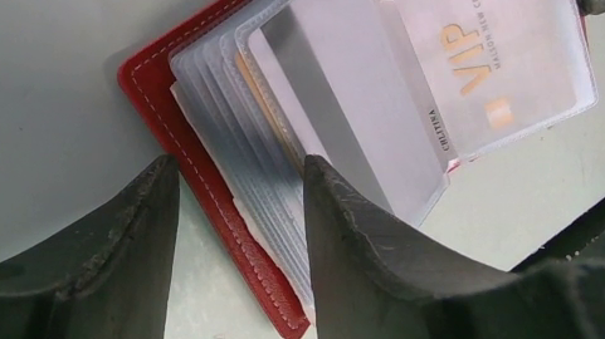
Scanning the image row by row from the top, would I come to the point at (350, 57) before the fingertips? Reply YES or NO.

YES

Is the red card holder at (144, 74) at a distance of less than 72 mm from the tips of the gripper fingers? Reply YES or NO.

YES

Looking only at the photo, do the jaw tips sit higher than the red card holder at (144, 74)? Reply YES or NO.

NO

